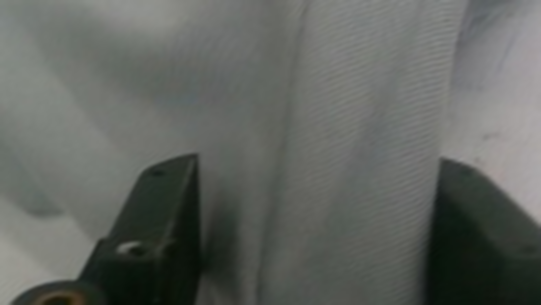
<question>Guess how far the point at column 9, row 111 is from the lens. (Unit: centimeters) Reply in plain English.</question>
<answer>The depth of the point at column 9, row 111 is 13.6 cm.</answer>
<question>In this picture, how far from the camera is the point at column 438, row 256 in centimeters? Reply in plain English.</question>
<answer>The point at column 438, row 256 appears at a camera distance of 8.8 cm.</answer>
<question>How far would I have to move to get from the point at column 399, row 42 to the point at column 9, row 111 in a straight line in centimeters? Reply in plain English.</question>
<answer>From the point at column 399, row 42 to the point at column 9, row 111 it is 9.4 cm.</answer>
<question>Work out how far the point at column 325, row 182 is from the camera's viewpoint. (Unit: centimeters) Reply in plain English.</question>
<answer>From the lens, the point at column 325, row 182 is about 8.5 cm away.</answer>
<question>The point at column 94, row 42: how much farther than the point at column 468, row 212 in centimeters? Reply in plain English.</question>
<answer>In this image, the point at column 94, row 42 is behind the point at column 468, row 212 by roughly 4.7 cm.</answer>
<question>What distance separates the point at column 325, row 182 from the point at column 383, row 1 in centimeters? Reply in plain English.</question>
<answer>Measured point to point, the point at column 325, row 182 and the point at column 383, row 1 are 2.7 cm apart.</answer>
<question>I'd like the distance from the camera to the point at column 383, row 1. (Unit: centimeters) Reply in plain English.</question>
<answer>From where the picture was taken, the point at column 383, row 1 is about 8.7 cm away.</answer>
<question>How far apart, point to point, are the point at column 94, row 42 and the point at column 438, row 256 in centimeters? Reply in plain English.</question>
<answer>Taking depth into account, the point at column 94, row 42 and the point at column 438, row 256 are 8.4 cm apart.</answer>
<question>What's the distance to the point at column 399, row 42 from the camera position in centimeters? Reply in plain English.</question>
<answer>By my estimate, the point at column 399, row 42 is 8.6 cm from the camera.</answer>
